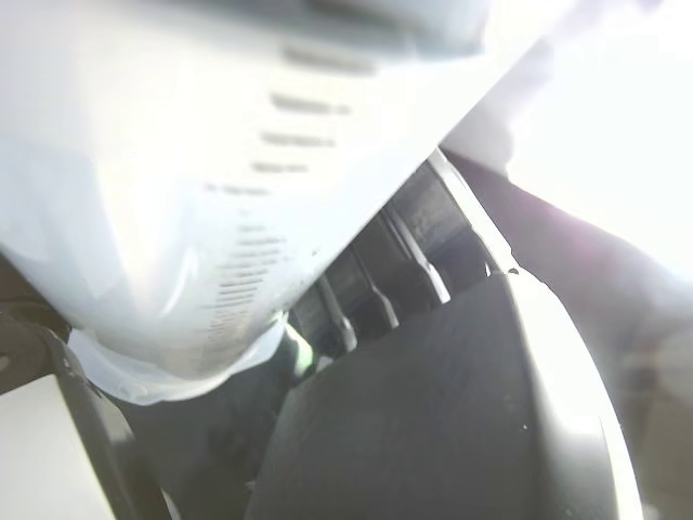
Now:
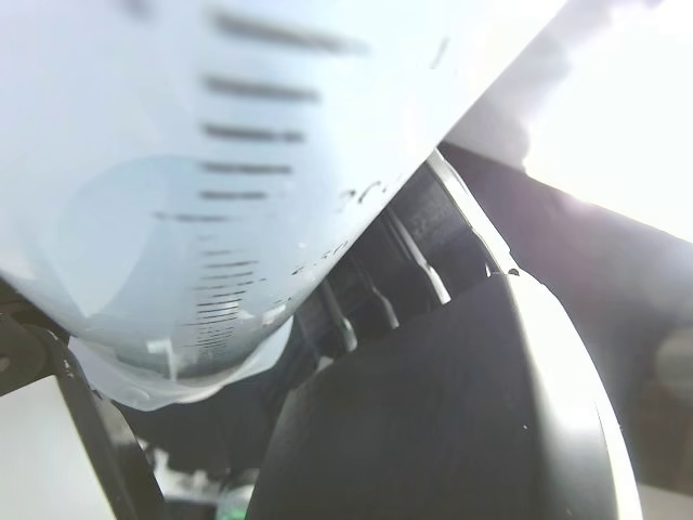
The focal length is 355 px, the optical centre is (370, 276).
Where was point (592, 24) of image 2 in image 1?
[582, 28]
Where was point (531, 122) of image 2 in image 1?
[517, 126]
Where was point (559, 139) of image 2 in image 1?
[543, 144]
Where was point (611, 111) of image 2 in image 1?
[596, 118]
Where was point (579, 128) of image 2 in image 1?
[564, 134]
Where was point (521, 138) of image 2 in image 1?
[506, 142]
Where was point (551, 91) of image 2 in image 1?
[539, 95]
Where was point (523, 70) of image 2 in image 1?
[512, 72]
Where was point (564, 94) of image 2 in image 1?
[551, 99]
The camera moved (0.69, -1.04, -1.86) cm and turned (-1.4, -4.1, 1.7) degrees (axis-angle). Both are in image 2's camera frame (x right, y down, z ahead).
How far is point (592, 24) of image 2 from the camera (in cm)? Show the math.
Same point in image 1: (582, 28)
Lens distortion: small
Without the rotation = (582, 28) rotated by (1.4, 4.1, -1.7) degrees = (614, -4)
Disparity in y = -4 - 24 = -28 px
Pixels from centre = -4 - 276 = -280 px
Depth = (focal length · move down - pixels from centre · move ahead) / disparity = (355 · (-1.04) - (-280) · (-1.86)) / (-28) = (-369.2 - 520.8) / (-28) = -890 / (-28) = 31.8 cm
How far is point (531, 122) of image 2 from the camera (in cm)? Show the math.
Same point in image 1: (517, 126)
Lens distortion: small
Without the rotation = (517, 126) rotated by (1.4, 4.1, -1.7) degrees = (545, 106)
Disparity in y = 106 - 122 = -16 px
Pixels from centre = 106 - 276 = -170 px
Depth = (focal length · move down - pixels from centre · move ahead) / disparity = (355 · (-1.04) - (-170) · (-1.86)) / (-16) = (-369.2 - 316.2) / (-16) = -685.4 / (-16) = 42.8 cm
